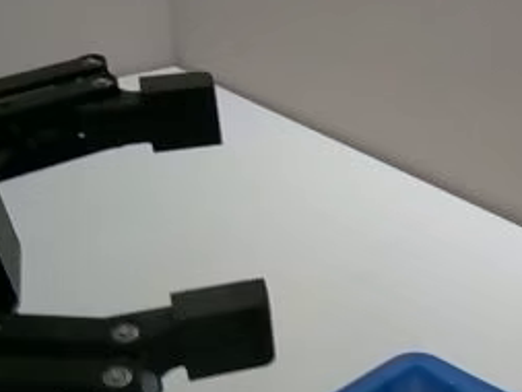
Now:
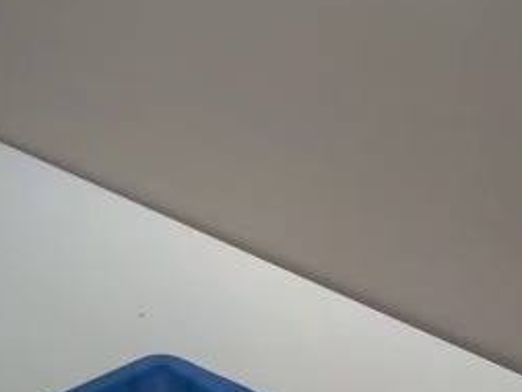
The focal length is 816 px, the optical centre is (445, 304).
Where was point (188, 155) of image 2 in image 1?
[402, 92]
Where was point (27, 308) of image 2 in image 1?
[247, 268]
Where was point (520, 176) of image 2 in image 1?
out of view
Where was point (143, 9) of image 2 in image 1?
out of view
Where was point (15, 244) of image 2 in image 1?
[228, 193]
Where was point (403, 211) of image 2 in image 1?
out of view
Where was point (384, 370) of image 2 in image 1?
out of view
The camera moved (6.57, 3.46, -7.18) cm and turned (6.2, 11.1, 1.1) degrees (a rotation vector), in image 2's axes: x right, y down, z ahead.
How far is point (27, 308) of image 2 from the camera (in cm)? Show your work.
In image 1: (247, 268)
Lens distortion: small
Corrected for the turn = (247, 268) rotated by (-6.2, -11.1, -1.1) degrees = (69, 363)
Parallax in y = 363 − 308 = 55 px
Pixels from centre = 363 − 304 = 59 px
Depth = (focal length × move down − pixels from centre × move ahead) ÷ parallax = (816 × 3.46 − 59 × (-7.18)) ÷ 55 = (2823.36 − (-423.62)) ÷ 55 = 3246.98 ÷ 55 = 59.0 cm
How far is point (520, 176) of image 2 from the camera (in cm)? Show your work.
In image 1: out of view, so can't triangulate
Depth ≈ 55.7 cm
